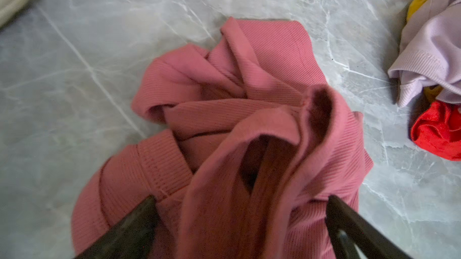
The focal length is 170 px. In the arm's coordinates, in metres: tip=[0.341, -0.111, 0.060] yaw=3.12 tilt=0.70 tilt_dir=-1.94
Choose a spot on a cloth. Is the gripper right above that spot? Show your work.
Cloth: pixel (228, 102)
Where the gripper would land: (222, 186)
Offset right in the image ~ -0.003 m
Offset up in the image ~ 0.059 m
Image right, in the arm's axes = (cos(yaw), sin(yaw)) = (cos(3.12), sin(3.12)) = (-1.000, 0.022)
Image up, in the arm's axes = (-sin(yaw), cos(yaw)) = (-0.022, -1.000)
Move = offset right * image right + offset up * image up = -0.003 * (-1.000, 0.022) + 0.059 * (-0.022, -1.000) = (0.002, -0.059) m
Goal = tip + move = (0.341, -0.111) + (0.002, -0.059) = (0.343, -0.170) m
Length of the move = sqrt(0.002**2 + (-0.059)**2) = 0.059 m
Lined up (within 0.02 m)? 0.059 >= 0.02, so no
